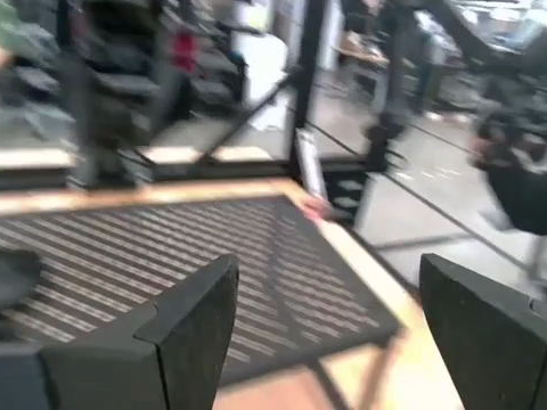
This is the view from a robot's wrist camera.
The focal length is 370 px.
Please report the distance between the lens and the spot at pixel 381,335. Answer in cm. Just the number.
25

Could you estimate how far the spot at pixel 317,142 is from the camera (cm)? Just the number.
362

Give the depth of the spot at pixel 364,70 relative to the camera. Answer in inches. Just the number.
203

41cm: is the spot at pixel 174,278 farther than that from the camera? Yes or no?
no

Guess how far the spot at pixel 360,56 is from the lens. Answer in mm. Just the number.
5057

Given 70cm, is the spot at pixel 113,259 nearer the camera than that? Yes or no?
yes

